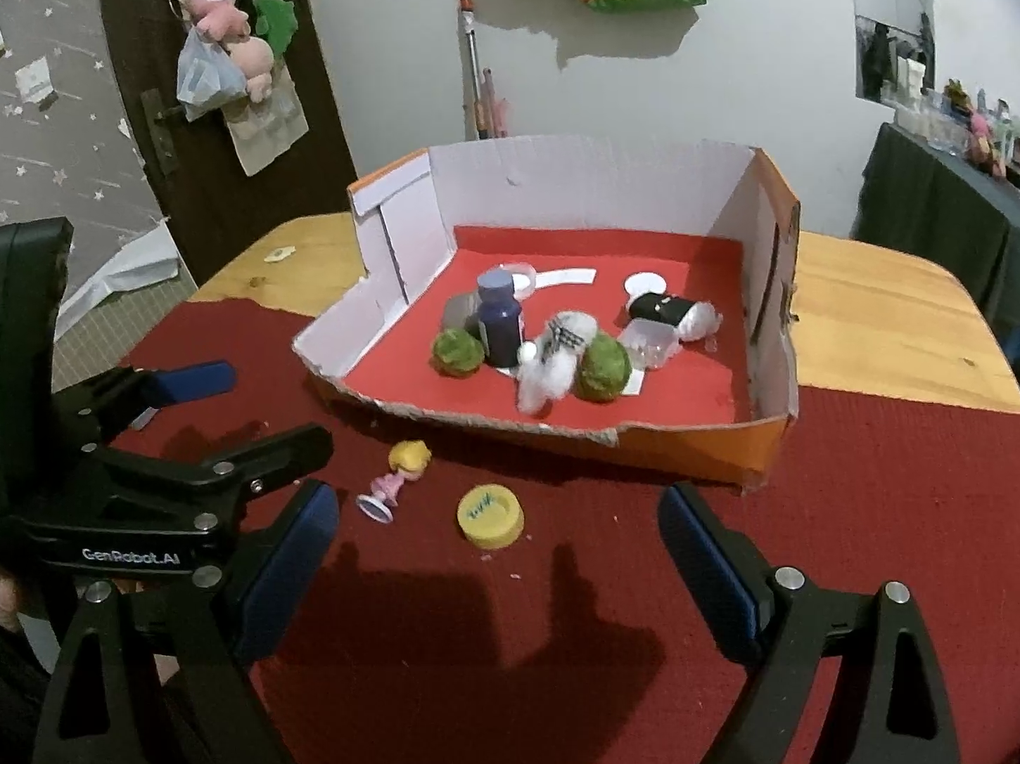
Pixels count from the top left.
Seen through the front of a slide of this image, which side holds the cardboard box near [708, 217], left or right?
right

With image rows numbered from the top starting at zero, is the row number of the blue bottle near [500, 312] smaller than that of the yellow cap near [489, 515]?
yes

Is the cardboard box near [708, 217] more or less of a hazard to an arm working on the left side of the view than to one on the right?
less

